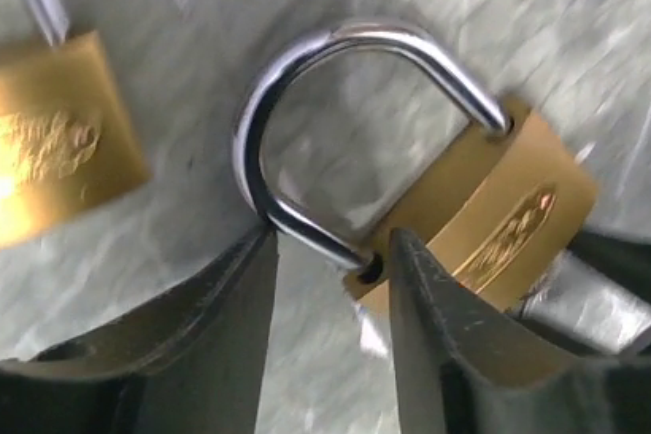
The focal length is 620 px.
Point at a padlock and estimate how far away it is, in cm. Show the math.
Location: (504, 199)
Edges: (330, 258), (479, 84)
Apparent span = sqrt((479 - 330)**2 + (258 - 84)**2) = 229 px
Actual span ~ 5.7 cm
Distance from the camera = focal length * actual span / apparent span = 620 * 5.7 / 229 = 15.4 cm
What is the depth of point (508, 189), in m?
0.158
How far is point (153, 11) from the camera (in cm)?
11.3
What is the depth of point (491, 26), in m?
0.150
